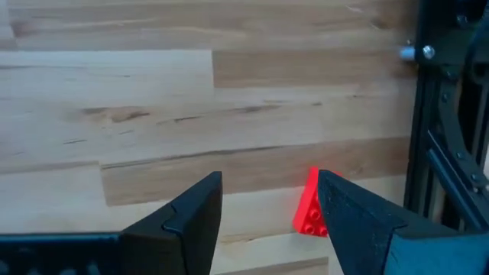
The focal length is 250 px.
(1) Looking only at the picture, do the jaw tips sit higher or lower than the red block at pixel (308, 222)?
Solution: Higher.
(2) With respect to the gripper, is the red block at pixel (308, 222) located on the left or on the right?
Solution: right
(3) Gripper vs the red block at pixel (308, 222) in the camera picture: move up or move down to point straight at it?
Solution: down
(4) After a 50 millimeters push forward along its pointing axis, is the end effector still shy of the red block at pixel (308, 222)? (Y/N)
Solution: Y.
